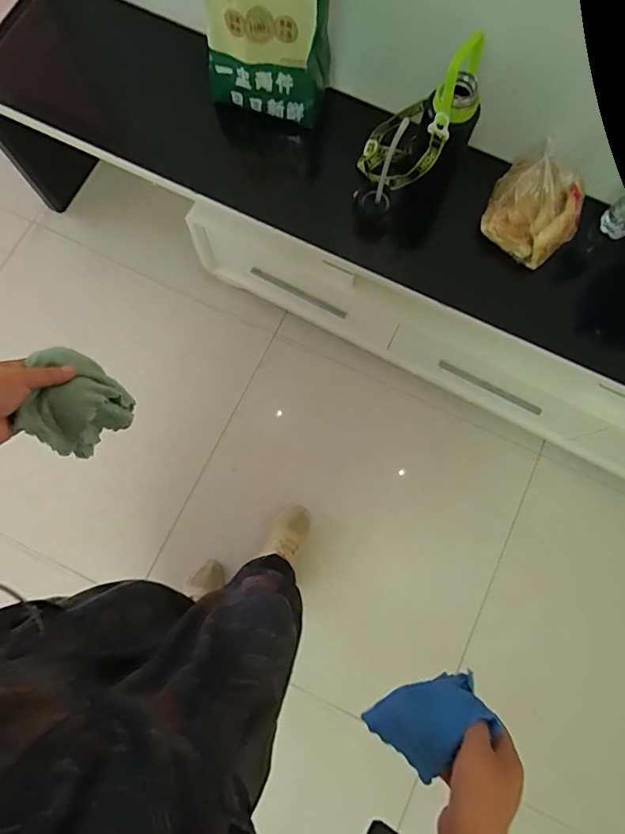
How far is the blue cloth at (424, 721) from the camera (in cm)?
48.5
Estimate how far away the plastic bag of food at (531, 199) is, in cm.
93.8
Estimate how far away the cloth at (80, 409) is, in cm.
53.0
